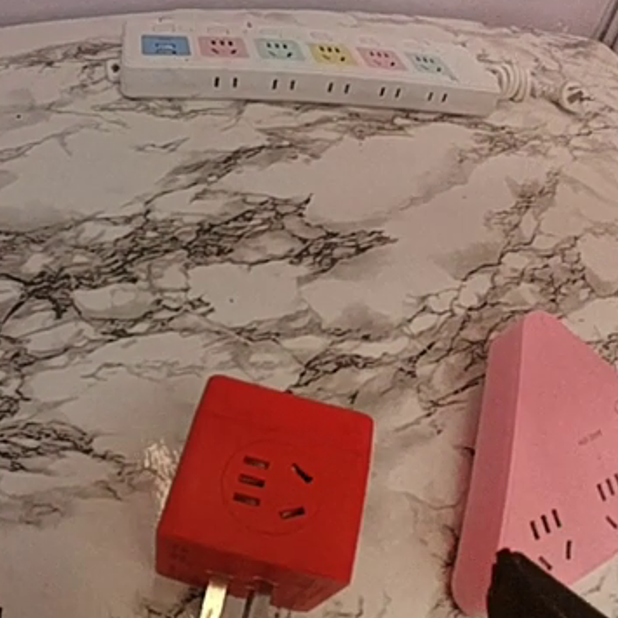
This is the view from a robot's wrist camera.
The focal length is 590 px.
**When the red cube adapter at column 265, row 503 is moved over to the long power strip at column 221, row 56, does it end up farther from the camera or closer to it?**
farther

**Vertical direction only, in the image: which way is the long power strip from the pink triangular socket block at column 582, row 465, up or down?**
up

**Does sliding the pink triangular socket block at column 582, row 465 across to the long power strip bring it closer to the camera or take it farther from the camera?**
farther

**To bring the pink triangular socket block at column 582, row 465 to the red cube adapter, is the motion to the right or to the left in the image?**
left

**In image coordinates, must the red cube adapter move up or down to reach the long power strip?**
up

